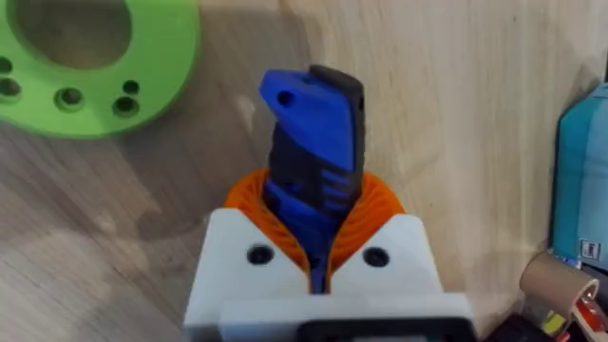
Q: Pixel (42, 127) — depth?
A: 5 inches
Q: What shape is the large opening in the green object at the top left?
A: Round, like a circle
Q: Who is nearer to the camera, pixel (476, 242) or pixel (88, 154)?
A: Pixel (88, 154)
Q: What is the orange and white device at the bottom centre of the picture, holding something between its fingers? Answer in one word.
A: Gripper
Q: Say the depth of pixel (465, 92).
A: 10 inches
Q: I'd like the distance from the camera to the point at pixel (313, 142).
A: 6 inches
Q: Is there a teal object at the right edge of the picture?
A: Yes, there is.
